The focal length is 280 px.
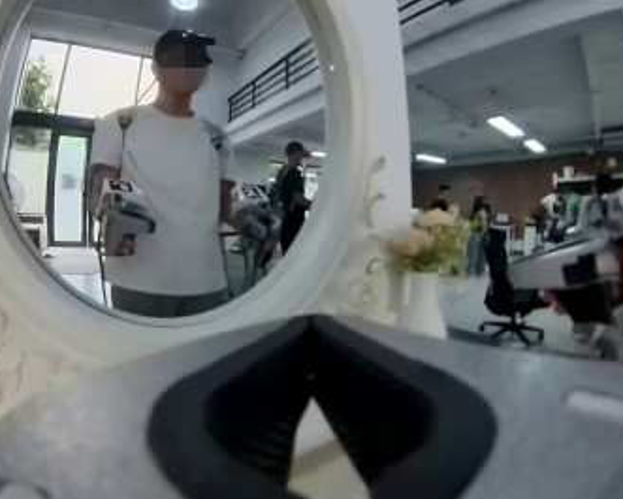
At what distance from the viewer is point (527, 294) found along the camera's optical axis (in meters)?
2.780

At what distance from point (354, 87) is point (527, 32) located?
2510 millimetres

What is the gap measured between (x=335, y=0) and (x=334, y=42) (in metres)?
0.086

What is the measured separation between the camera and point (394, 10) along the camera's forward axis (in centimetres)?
55.6

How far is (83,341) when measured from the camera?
0.263 metres

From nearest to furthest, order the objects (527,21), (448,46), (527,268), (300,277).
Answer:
(527,268), (300,277), (527,21), (448,46)

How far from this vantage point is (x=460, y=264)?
0.556 metres

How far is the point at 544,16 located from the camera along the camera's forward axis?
1417 mm

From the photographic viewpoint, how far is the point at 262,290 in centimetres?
39.3

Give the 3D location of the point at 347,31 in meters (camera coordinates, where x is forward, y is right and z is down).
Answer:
(0.405, 0.069, -0.382)

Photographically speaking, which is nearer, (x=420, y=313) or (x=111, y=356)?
(x=111, y=356)

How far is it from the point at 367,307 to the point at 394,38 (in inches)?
24.53

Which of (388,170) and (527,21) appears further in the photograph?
(527,21)

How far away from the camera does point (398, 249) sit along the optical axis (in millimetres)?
553

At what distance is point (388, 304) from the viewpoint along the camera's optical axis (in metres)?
0.601

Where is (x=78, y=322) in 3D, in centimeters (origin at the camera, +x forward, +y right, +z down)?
(26.1, -24.9, 9.3)

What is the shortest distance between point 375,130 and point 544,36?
8.597 feet

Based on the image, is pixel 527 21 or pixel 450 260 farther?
pixel 527 21

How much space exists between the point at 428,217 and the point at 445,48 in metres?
2.680

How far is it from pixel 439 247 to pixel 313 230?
27.3 centimetres

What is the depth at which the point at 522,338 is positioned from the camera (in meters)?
2.827

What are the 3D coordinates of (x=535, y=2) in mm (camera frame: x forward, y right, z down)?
(1422, 1932, -1887)

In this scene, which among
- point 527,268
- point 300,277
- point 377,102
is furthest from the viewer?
point 377,102
